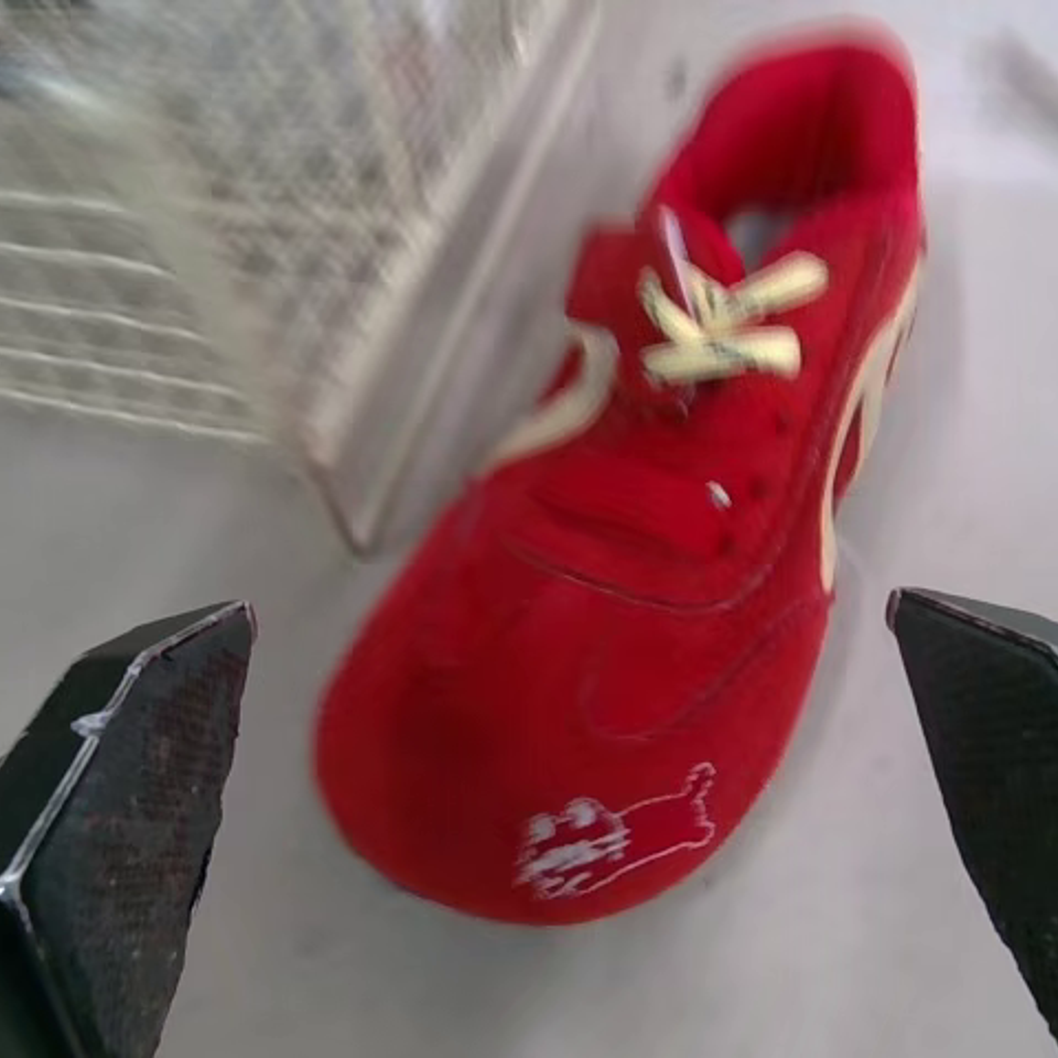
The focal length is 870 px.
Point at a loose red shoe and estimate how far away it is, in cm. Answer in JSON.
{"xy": [638, 640], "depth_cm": 12.8}
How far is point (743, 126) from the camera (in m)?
0.161
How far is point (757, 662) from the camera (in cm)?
13.2
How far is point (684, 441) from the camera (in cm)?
13.7
